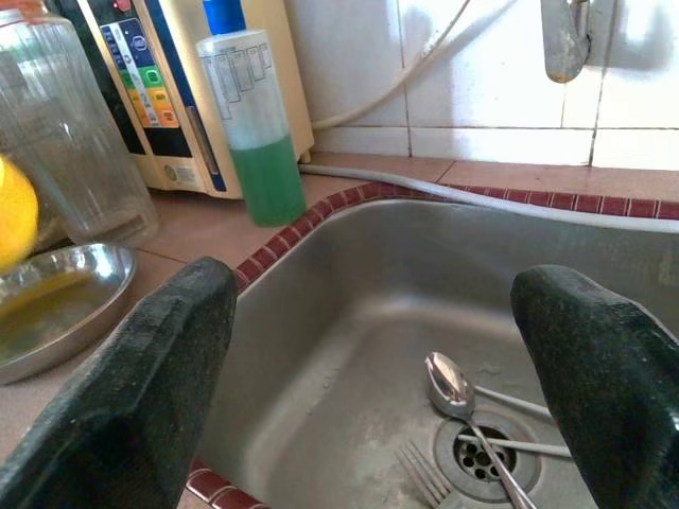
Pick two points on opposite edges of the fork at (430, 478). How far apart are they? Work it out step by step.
True size ~ 2.2 cm
Endpoints: (418, 488), (439, 472)
Size in pixels = sqrt((439 - 418)**2 + (488 - 472)**2) = 26 px
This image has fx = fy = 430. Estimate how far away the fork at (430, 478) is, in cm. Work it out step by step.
Distance = focal length * true size / size in pixels = 430 * 2.2 / 26 = 36.4 cm
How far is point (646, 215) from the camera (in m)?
0.34
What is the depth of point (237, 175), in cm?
41.0
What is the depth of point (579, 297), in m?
0.08
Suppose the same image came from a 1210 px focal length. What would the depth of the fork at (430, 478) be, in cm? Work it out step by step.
Distance = focal length * true size / size in pixels = 1210 * 2.2 / 26 = 102.4 cm
